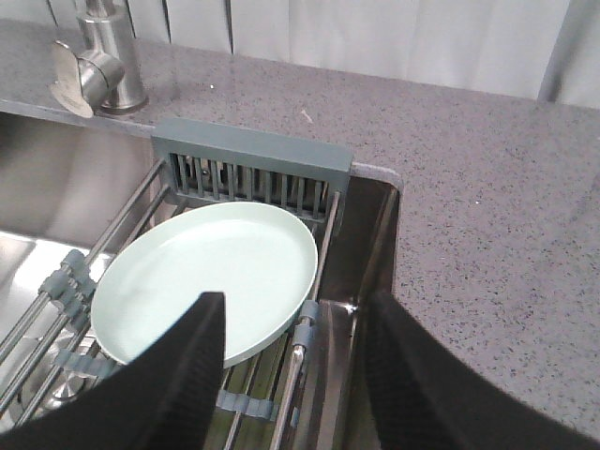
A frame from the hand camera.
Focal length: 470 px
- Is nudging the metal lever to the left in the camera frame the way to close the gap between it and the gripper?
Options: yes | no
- no
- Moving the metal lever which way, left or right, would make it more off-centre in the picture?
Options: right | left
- left
